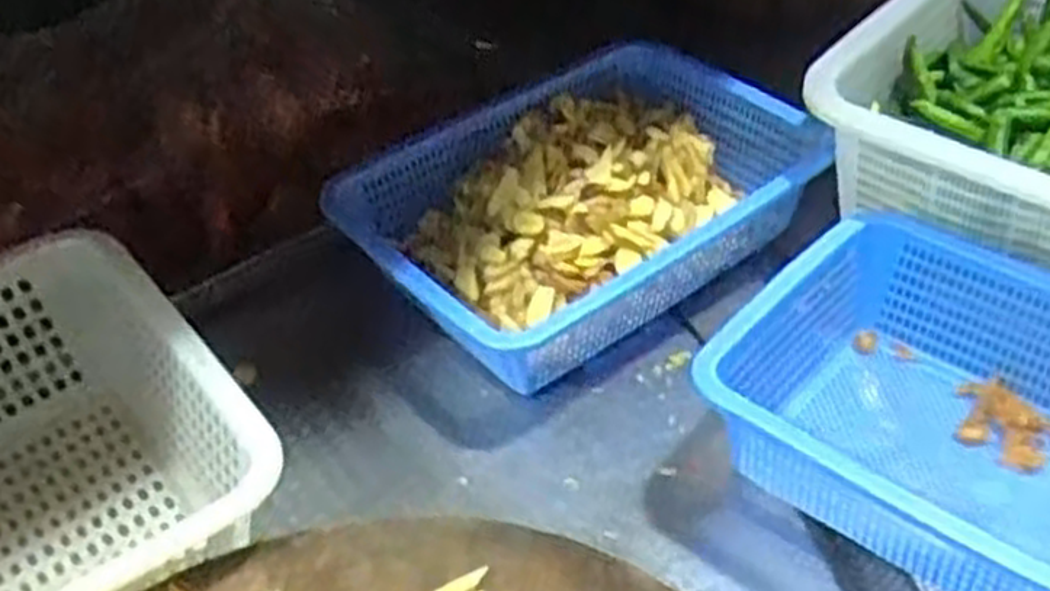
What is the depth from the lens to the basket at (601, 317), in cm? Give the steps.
Opposite edges: (416, 305), (759, 88)
Physical size across the view ~ 29.0 cm
Size in the image = sqrt((759 - 416)**2 + (305 - 88)**2) = 406 px
Focal length ~ 1100 px
Depth = focal length * physical size / size in the image = 1100 * 29.0 / 406 = 78.6 cm
